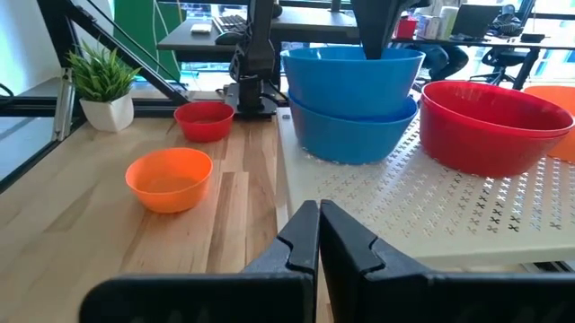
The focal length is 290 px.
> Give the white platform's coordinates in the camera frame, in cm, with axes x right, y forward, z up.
(11.6, 19.9, -4.0)
